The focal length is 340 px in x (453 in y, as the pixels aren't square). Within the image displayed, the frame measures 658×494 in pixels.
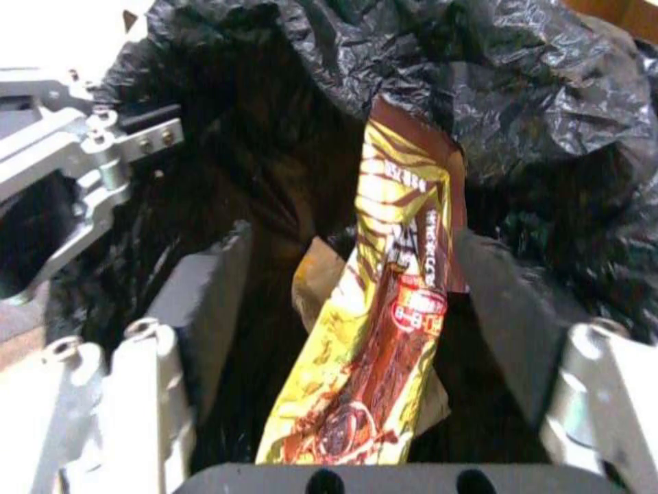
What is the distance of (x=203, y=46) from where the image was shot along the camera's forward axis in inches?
6.48

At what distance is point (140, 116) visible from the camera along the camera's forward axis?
16.1 cm

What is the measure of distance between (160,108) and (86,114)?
0.03 meters

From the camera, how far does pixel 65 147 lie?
0.14 metres

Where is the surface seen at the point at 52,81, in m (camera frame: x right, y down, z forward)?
(-0.124, -0.056, 0.148)

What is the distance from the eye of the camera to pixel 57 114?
14.2 centimetres

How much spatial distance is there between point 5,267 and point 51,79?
0.210ft

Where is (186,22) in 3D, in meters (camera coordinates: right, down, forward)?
(-0.068, -0.080, 0.157)

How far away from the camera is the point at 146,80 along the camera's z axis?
16.2 cm

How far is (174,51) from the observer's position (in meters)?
0.16

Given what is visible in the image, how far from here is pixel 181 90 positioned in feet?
0.58

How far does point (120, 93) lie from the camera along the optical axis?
0.524ft

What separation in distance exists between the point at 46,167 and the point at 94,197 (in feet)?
0.07

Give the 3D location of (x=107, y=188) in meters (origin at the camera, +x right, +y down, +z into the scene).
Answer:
(-0.105, -0.021, 0.156)

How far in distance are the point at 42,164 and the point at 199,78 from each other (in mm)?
79

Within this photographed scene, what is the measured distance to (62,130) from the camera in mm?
140
